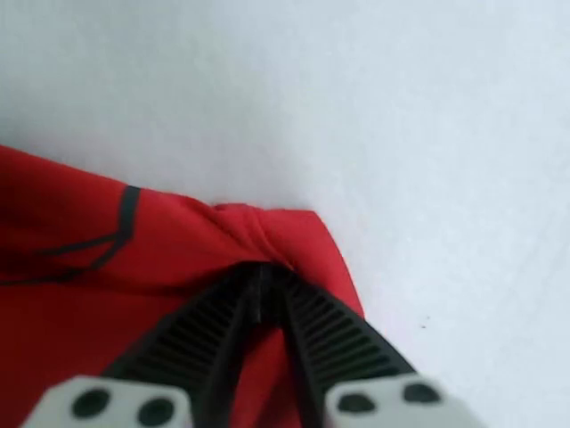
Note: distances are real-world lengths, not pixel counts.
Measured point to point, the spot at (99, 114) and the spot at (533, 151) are 4.8 in apart.
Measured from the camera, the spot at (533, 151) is 4.5 in away.
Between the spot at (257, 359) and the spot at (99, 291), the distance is 2.0 in.
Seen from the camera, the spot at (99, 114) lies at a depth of 4.4 in.
